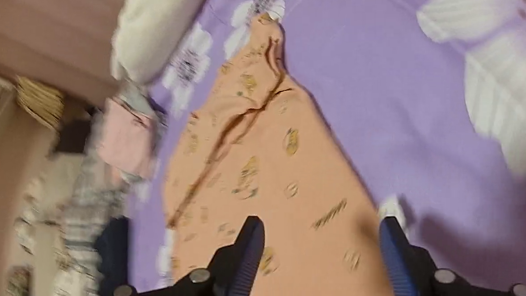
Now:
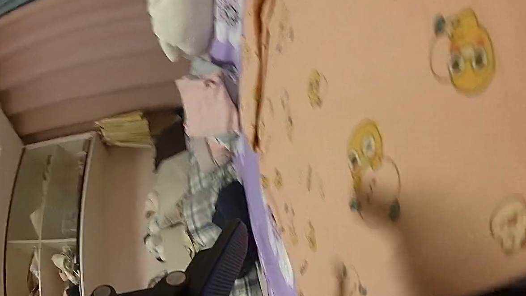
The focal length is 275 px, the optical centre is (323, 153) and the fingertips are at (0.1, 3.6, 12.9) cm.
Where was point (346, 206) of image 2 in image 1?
out of view
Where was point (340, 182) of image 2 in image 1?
out of view
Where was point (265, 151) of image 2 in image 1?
[184, 239]
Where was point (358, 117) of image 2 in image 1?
out of view
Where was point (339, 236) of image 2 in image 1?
out of view
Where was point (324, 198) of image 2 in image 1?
out of view
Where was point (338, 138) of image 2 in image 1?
out of view
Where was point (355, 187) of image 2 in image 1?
out of view
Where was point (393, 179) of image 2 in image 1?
out of view
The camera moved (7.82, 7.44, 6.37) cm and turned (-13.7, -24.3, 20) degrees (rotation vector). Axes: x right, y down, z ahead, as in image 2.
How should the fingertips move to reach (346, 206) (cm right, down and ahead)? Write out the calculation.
Match in image 1: out of view, so can't triangulate
Estimated depth ~ 15.4 cm
Right of the camera = (x - centre x) * depth / focal length = (346 - 323) * 15.4 / 275 = 1.3 cm
Down from the camera = (y - centre y) * depth / focal length = (206 - 153) * 15.4 / 275 = 3.0 cm
From the fingertips = (right, down, depth) - fingertips = (1.3, 3.0, 15.4) - (0.1, 3.6, 12.9) = (1.2, -0.6, 2.5) cm
Would closing now pinch that exact spot? no
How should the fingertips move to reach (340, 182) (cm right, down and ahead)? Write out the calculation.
Match in image 1: out of view, so can't triangulate
Estimated depth ~ 15.7 cm
Right of the camera = (x - centre x) * depth / focal length = (340 - 323) * 15.7 / 275 = 1.0 cm
Down from the camera = (y - centre y) * depth / focal length = (182 - 153) * 15.7 / 275 = 1.7 cm
From the fingertips = (right, down, depth) - fingertips = (1.0, 1.7, 15.7) - (0.1, 3.6, 12.9) = (0.9, -1.9, 2.8) cm
Would closing now pinch that exact spot? no
